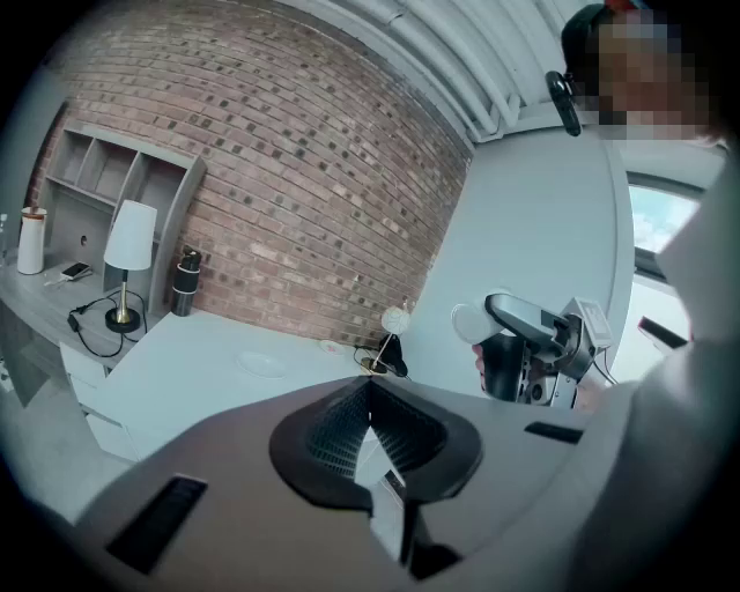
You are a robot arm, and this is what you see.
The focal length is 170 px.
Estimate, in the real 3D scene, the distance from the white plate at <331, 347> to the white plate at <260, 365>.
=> Around 42 centimetres.
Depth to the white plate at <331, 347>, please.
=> Around 90 centimetres.
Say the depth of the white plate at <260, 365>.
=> Around 52 centimetres.
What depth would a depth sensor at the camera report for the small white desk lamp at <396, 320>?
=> Around 75 centimetres.
